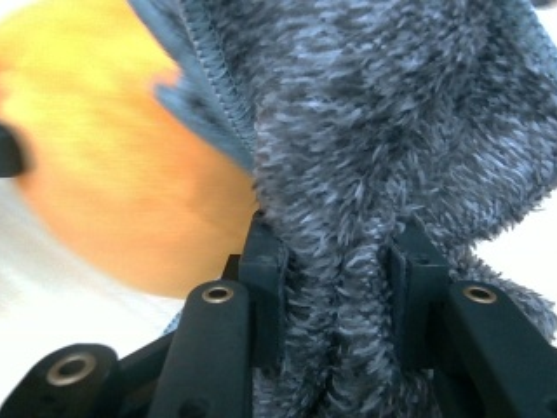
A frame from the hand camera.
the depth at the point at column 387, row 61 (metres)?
0.071 metres
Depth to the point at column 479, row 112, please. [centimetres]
8.9 centimetres
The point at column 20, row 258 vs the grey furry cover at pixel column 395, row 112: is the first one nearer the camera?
No
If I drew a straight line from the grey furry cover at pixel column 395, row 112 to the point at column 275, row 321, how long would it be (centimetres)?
4.8 centimetres
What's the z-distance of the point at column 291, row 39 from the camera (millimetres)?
73 millimetres
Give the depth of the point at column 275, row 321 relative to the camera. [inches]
2.9 inches
